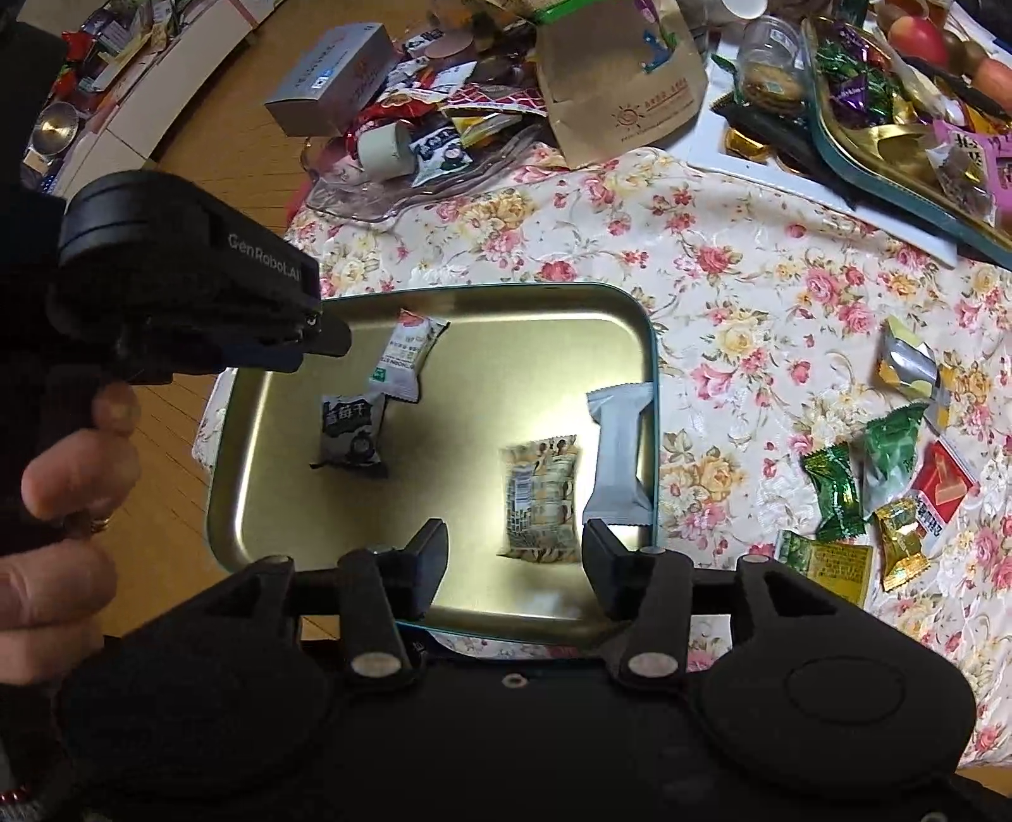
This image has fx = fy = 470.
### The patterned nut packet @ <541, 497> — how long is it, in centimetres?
Approx. 7.2 centimetres.

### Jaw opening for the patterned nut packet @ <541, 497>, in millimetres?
Approx. 41 millimetres.

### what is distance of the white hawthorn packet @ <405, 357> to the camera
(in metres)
Approx. 0.302 metres.

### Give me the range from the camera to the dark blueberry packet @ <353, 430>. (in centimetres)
Approx. 29.0 centimetres.

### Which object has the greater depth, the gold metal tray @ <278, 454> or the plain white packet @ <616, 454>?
The gold metal tray.

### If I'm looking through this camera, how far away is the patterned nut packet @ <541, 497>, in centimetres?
Approx. 26.7 centimetres.

